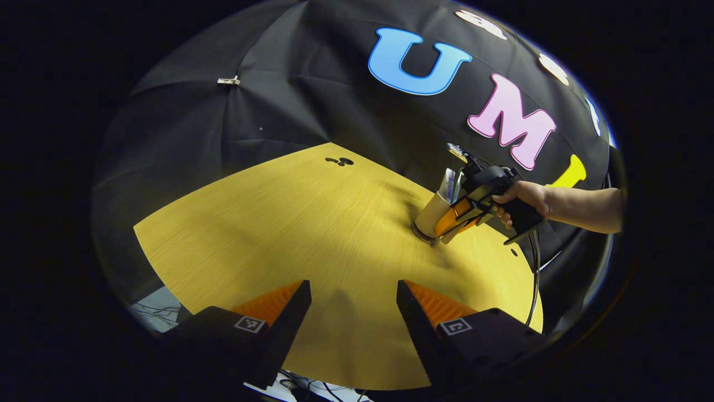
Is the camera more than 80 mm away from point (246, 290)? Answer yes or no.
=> yes
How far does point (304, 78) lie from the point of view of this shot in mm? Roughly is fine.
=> 488 mm
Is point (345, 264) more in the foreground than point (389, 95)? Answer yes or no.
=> yes
